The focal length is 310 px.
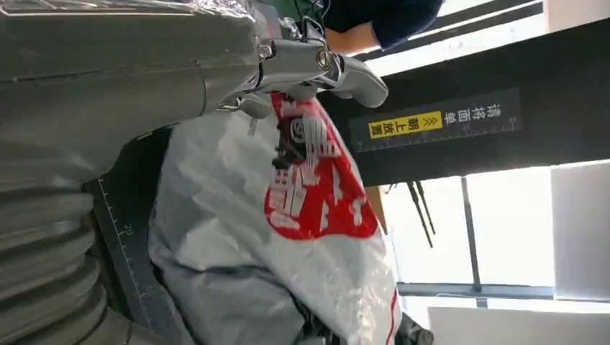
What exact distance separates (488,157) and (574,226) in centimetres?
265.5

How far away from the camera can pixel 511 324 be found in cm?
286.4

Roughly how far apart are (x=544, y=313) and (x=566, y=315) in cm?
14.8

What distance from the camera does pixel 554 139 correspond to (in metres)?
0.356

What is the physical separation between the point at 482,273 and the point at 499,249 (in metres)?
0.303

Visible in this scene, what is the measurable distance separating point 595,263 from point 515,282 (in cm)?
69.3

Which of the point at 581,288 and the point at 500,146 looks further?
the point at 581,288

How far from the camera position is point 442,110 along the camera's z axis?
395 mm

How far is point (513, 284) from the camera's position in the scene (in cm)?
287.7

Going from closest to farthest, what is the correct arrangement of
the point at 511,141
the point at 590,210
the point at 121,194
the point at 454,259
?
the point at 121,194 → the point at 511,141 → the point at 590,210 → the point at 454,259

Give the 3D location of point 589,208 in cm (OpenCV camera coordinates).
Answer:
(205.9, 25.6, 224.5)

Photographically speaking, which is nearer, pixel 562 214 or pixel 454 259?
pixel 562 214

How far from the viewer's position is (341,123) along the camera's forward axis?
45.1cm

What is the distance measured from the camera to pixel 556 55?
34.0 centimetres

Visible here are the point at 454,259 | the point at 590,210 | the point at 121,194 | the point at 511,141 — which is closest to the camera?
the point at 121,194

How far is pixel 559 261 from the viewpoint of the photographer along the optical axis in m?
2.415

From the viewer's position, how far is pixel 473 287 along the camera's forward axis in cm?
305.0

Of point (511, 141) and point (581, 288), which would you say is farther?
point (581, 288)

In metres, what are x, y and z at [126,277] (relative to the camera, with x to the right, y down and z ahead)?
(-0.127, 0.072, 0.211)

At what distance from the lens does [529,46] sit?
0.347 m

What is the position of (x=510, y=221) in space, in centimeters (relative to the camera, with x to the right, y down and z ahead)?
(180.9, 43.1, 276.1)

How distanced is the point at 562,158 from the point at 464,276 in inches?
125.46

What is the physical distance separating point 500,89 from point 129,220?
409 millimetres
